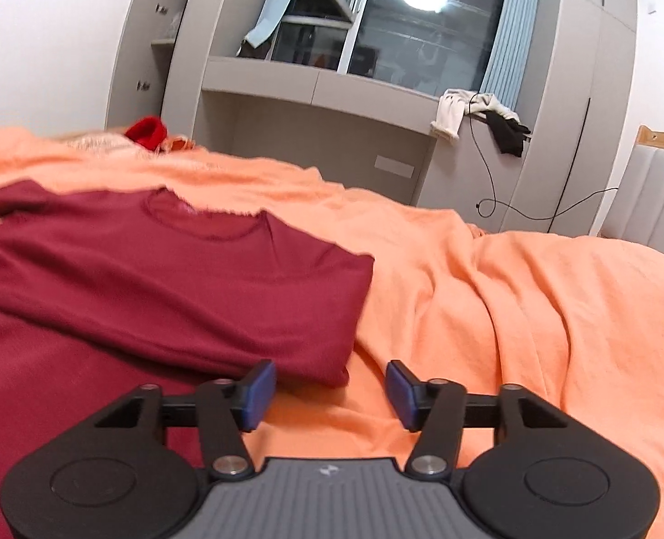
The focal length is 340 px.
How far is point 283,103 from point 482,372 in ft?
7.112

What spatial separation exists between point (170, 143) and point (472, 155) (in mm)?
1314

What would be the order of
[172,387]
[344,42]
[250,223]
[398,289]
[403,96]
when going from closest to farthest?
[172,387] → [398,289] → [250,223] → [403,96] → [344,42]

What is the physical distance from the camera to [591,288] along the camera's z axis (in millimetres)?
302

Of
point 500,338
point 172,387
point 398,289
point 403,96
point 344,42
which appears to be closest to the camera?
point 172,387

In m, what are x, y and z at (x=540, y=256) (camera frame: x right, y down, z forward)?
(0.276, -0.020, 0.389)

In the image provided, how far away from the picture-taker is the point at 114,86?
4.840 ft

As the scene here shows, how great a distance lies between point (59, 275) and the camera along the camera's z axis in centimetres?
19.9

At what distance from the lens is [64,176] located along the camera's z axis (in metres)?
0.413

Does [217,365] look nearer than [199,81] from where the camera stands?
Yes

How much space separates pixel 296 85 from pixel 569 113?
1.375 meters

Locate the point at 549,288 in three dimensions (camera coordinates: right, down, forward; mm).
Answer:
(235, 17, 314)

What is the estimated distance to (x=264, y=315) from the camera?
8.98 inches

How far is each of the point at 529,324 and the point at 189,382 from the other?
0.277 meters

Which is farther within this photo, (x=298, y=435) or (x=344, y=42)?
(x=344, y=42)

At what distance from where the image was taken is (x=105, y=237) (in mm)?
279

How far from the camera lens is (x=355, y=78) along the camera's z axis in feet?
4.769

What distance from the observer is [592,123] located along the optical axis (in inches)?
48.26

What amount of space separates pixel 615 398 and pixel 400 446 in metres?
0.223

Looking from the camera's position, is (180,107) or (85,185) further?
(180,107)

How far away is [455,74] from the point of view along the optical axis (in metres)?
1.994

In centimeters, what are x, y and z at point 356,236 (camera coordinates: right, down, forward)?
(3.2, -4.4, 44.5)

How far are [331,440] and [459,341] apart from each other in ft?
0.455
